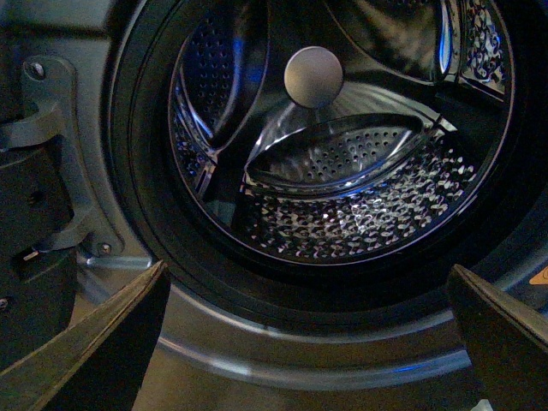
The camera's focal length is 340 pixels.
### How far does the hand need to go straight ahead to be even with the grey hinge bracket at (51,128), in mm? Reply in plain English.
The gripper's remaining advance to be level with the grey hinge bracket at (51,128) is 140 mm.

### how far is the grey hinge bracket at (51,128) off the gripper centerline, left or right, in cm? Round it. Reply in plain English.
The TCP must translate sideways to align with the grey hinge bracket at (51,128), by 16 cm to the left.

